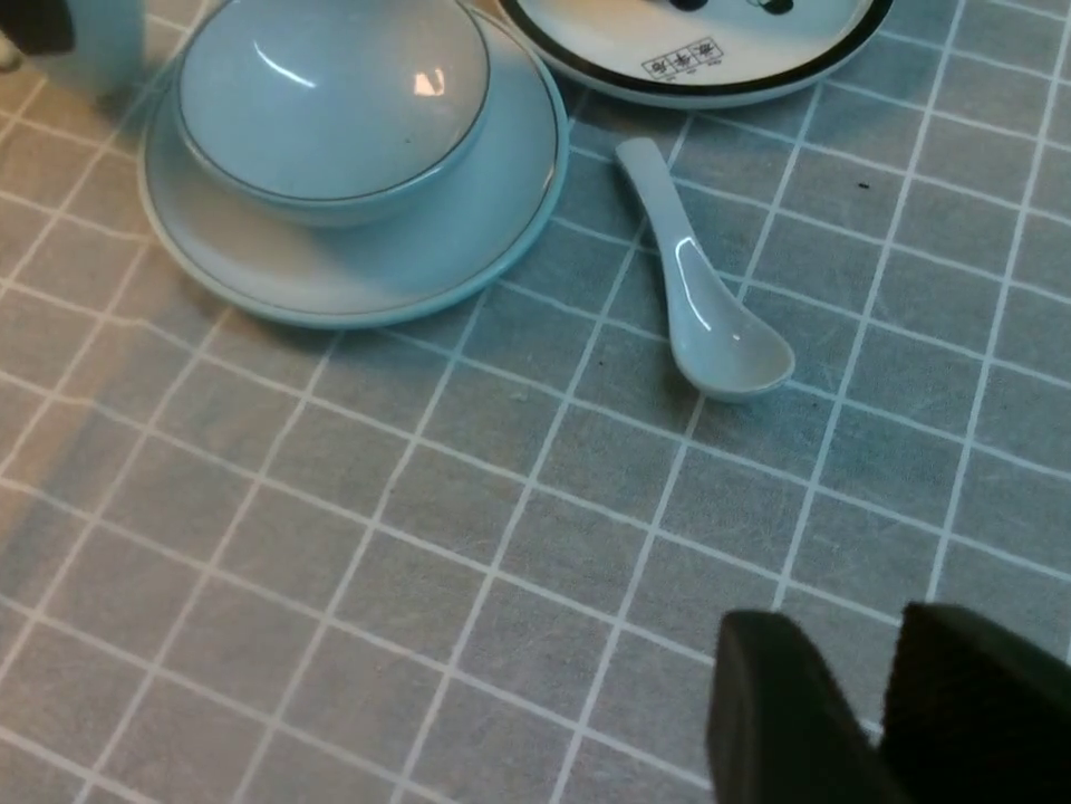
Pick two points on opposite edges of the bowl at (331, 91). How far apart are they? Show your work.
Physical span ≈ 12.1 cm
Opposite edges: (179, 113), (482, 113)
Apparent span = 482 - 179 = 303 px
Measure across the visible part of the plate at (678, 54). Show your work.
Physical span ≈ 13.6 cm
Opposite edges: (539, 54), (854, 54)
Apparent span = 854 - 539 = 315 px
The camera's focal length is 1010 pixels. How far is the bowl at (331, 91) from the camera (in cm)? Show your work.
Distance from the camera = focal length × physical span / apparent span = 1010 × 12.1 / 303 = 40.3 cm
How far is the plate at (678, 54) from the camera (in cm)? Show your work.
Distance from the camera = focal length × physical span / apparent span = 1010 × 13.6 / 315 = 43.6 cm
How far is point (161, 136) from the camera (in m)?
0.44
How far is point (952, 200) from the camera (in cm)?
43.4
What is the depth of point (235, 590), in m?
0.37
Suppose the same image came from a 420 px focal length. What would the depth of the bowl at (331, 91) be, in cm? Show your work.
Distance from the camera = focal length × physical span / apparent span = 420 × 12.1 / 303 = 16.8 cm
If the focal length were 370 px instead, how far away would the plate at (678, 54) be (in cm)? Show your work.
Distance from the camera = focal length × physical span / apparent span = 370 × 13.6 / 315 = 16.0 cm
